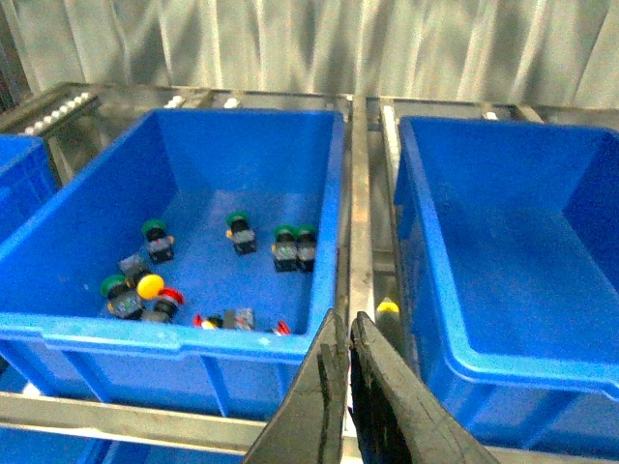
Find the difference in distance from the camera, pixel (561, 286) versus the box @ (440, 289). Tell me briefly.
Estimated 249 mm.
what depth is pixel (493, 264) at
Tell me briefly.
About 638 mm from the camera.
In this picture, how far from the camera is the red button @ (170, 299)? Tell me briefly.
Roughly 534 mm.
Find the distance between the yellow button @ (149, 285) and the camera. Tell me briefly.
545 mm.
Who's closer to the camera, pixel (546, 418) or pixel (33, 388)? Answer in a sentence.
Pretty sure it's pixel (546, 418).
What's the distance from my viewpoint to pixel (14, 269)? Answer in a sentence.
Its depth is about 410 mm.
